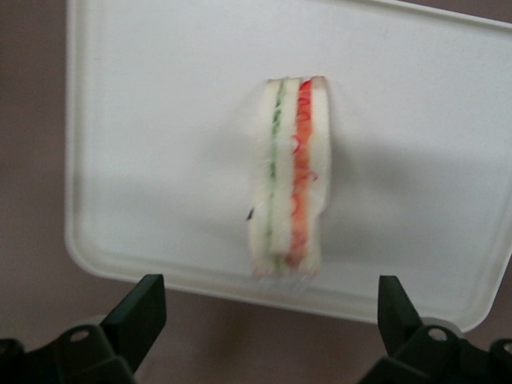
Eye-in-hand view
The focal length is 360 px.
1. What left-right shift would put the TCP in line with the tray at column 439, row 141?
right by 0.125 m
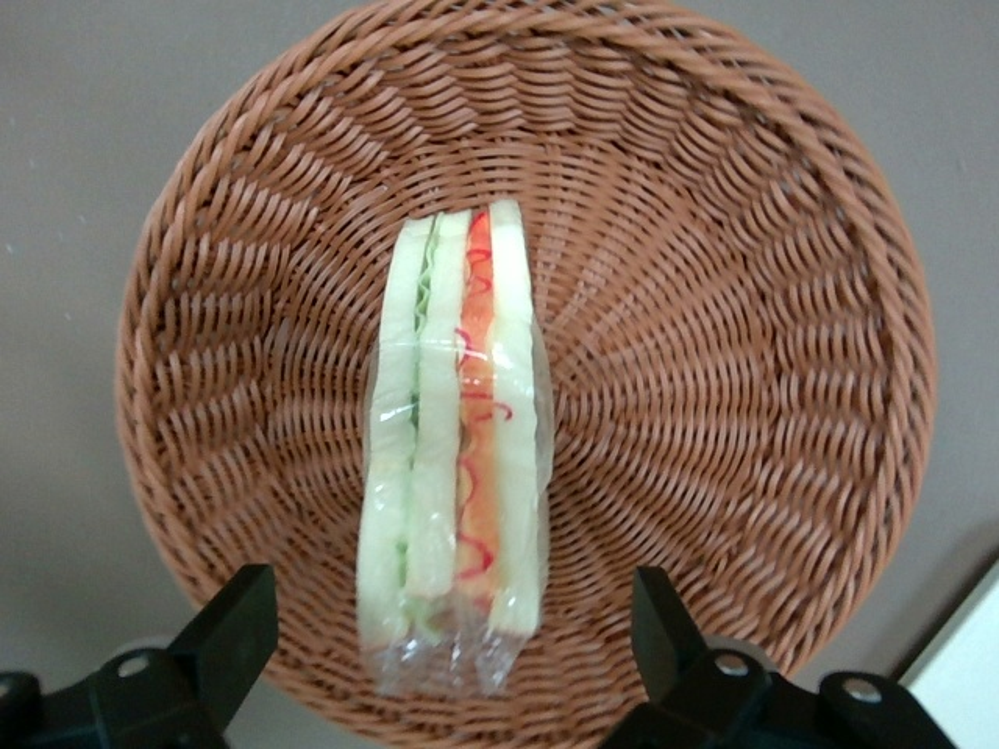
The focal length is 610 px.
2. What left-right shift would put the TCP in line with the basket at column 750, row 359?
right by 0.115 m
